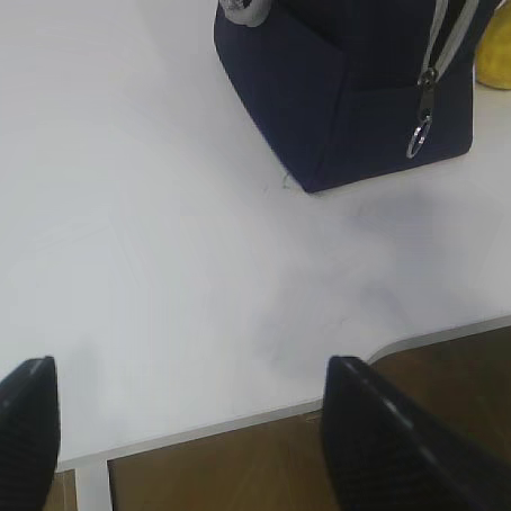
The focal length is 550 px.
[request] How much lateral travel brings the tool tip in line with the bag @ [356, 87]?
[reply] Right by 105 millimeters
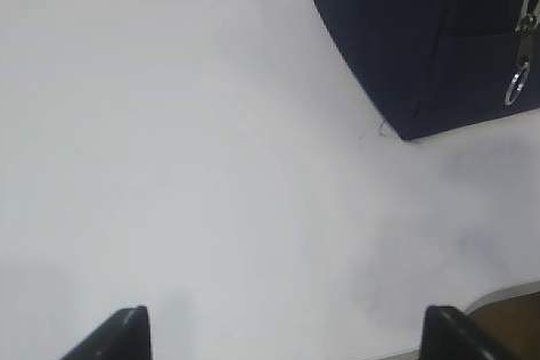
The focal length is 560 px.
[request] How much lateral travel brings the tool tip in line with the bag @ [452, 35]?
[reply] Right by 105 millimeters
